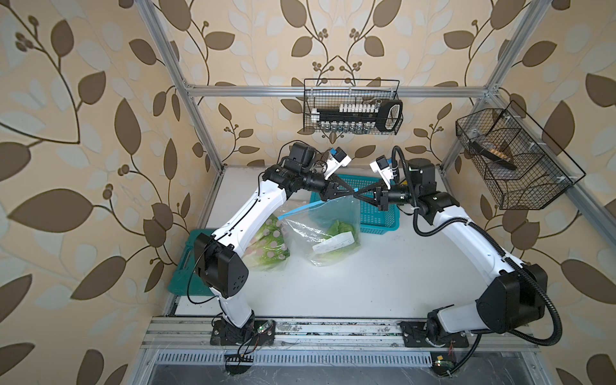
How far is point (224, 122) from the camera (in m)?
1.070
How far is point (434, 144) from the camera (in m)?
1.146
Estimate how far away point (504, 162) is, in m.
0.761
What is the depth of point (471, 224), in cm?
50.6
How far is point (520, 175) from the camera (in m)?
0.754
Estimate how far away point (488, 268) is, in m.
0.451
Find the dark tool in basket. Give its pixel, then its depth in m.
(504, 163), 0.764 m
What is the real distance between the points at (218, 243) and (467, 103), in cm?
108.4
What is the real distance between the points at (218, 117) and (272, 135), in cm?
24.7
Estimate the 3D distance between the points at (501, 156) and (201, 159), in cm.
121.6
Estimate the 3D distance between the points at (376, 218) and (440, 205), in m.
0.473
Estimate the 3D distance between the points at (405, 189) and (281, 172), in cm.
34.6
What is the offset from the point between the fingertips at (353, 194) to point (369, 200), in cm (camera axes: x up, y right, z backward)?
-1.5, 4.9, 0.7
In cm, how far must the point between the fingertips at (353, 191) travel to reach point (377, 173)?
9.4
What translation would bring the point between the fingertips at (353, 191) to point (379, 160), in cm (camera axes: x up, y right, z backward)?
8.4, 6.3, 6.0
